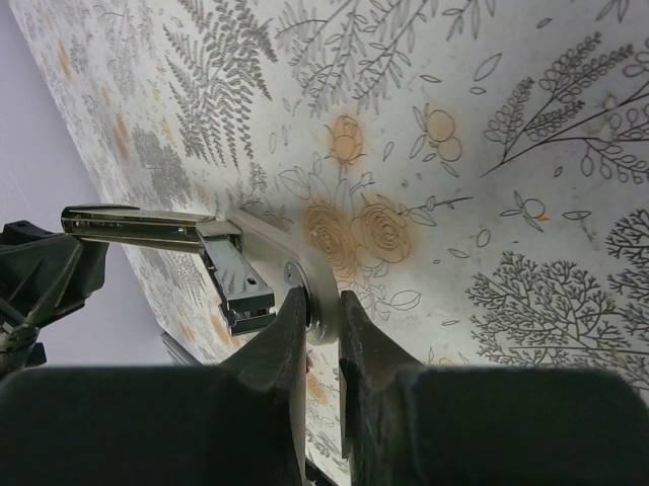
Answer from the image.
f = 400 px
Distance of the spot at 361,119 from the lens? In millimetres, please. 145 millimetres.
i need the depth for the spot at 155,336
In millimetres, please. 903 millimetres.
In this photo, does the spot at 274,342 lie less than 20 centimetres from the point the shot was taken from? Yes.
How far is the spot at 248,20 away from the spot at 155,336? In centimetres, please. 87.0 centimetres.
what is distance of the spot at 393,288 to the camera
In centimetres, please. 17.0 centimetres.
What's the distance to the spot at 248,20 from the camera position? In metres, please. 0.173 metres.
